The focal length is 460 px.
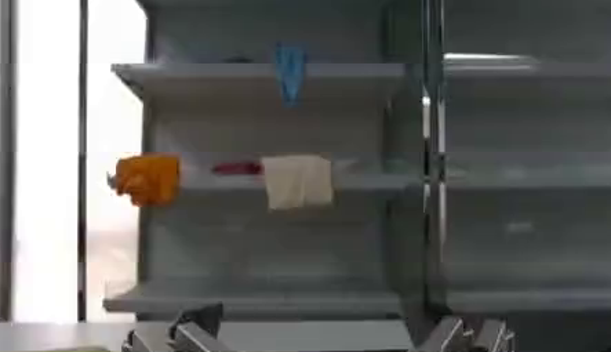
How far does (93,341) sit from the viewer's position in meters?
0.646

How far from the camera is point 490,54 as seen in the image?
1762mm

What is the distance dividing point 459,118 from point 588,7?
65.9 centimetres

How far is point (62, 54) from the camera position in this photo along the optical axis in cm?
198.4

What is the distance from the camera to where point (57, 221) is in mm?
1905

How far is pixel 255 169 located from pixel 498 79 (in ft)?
2.618

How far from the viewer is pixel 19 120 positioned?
1.965m

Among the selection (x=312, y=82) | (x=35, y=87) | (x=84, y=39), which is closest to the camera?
(x=84, y=39)

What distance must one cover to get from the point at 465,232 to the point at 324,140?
61.4cm

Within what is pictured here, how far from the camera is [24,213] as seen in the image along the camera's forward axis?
1919 millimetres

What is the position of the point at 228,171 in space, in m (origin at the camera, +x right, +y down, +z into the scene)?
(-0.248, -0.011, 1.472)

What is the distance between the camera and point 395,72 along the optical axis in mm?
1402

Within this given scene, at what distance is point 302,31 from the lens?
1787 mm

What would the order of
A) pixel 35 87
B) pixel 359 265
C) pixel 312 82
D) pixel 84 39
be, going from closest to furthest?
pixel 84 39
pixel 312 82
pixel 359 265
pixel 35 87

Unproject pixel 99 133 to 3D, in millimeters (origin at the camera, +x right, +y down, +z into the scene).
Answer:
(-863, -177, 1930)

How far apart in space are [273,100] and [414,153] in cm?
55.9

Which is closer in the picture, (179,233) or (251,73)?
(251,73)

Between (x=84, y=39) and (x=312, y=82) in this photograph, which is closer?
(x=84, y=39)

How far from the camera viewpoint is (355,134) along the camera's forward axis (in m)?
1.729

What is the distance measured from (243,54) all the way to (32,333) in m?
1.311

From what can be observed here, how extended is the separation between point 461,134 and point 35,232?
69.97 inches

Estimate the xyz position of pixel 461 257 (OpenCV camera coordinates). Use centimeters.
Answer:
(56.2, 29.4, 163.1)

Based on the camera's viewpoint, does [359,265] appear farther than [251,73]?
Yes
